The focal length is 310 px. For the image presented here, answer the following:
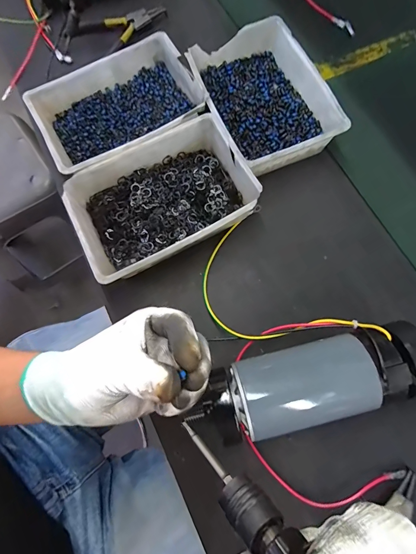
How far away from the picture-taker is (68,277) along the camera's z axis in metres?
1.022

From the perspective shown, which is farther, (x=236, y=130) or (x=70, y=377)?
(x=236, y=130)

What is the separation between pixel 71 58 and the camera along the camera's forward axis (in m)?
0.493

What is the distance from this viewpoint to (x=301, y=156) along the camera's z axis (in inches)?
16.01

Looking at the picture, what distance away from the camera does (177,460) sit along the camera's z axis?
1.050 feet

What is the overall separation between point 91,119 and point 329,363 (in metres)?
0.429

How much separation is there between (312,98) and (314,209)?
0.479 feet

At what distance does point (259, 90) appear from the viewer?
0.441 metres

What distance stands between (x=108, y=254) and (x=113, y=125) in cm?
19.4

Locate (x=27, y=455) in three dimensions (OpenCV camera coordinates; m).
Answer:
(-0.239, 0.236, 0.413)

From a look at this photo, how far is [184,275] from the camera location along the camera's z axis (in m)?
0.376

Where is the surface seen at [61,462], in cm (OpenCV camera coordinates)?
(-20.0, 25.2, 42.5)

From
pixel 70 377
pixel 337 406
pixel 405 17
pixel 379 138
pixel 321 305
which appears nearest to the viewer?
pixel 70 377

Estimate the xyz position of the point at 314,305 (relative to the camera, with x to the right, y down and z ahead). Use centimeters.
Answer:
(12.6, 3.3, 36.9)

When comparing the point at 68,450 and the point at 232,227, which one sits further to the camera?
the point at 68,450

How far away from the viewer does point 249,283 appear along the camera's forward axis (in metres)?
0.379

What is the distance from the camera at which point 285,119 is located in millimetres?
423

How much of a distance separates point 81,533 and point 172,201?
1.465 feet

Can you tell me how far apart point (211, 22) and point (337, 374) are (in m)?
0.655

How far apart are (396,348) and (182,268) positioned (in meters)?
0.235

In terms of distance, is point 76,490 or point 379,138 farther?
point 379,138

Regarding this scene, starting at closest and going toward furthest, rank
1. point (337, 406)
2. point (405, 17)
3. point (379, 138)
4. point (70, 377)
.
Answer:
point (70, 377) < point (337, 406) < point (379, 138) < point (405, 17)

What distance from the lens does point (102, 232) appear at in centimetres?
38.2
